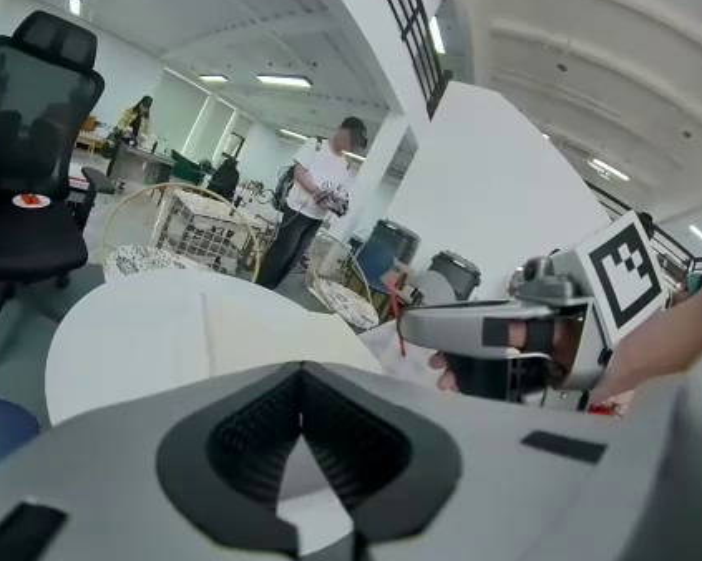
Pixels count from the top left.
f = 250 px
- what is distance of pixel (424, 128) to the camera
- 3.44 m
- Could you estimate how far pixel (347, 296) is from the camera?
- 1.50 m
- What is the depth value of pixel (417, 180)?
- 3.64 m
- please estimate depth for pixel (286, 52)
- 2.49 m
- From the camera, how far is pixel (475, 269)?
- 2.81 m
- which is deeper pixel (112, 201) or pixel (204, 374)
- pixel (112, 201)
